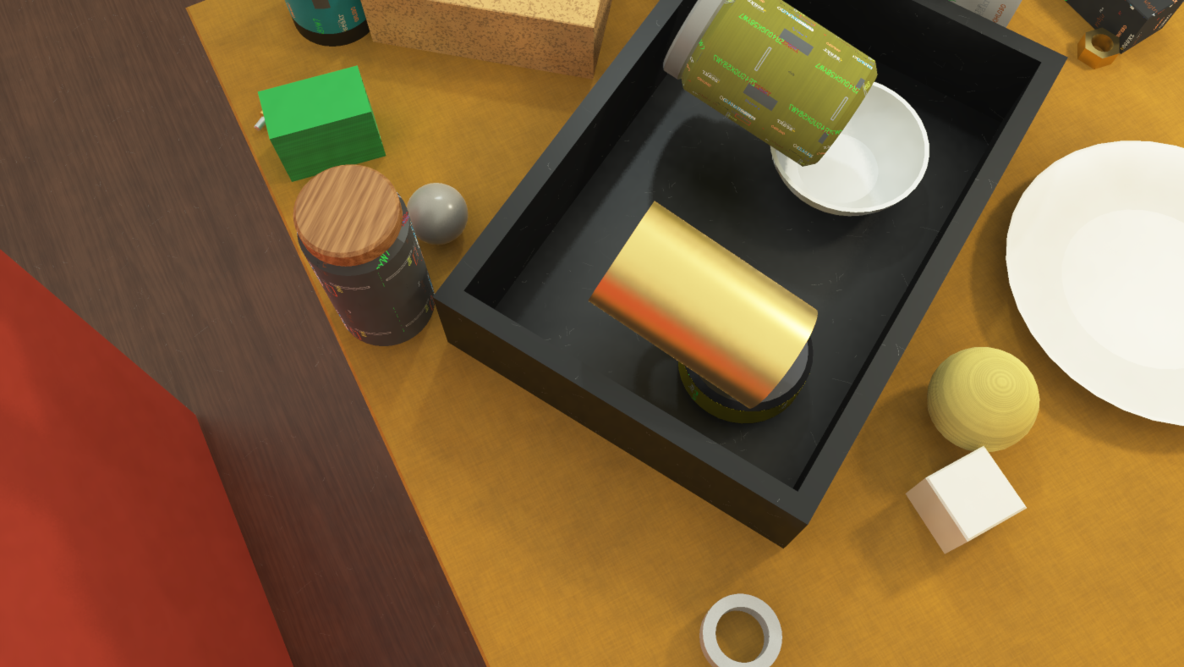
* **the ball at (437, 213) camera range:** 26.7 inches.
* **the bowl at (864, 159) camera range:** 29.0 inches.
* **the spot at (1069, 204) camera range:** 28.3 inches.
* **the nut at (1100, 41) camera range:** 30.7 inches.
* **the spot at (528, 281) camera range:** 27.6 inches.
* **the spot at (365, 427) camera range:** 55.5 inches.
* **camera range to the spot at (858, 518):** 25.3 inches.
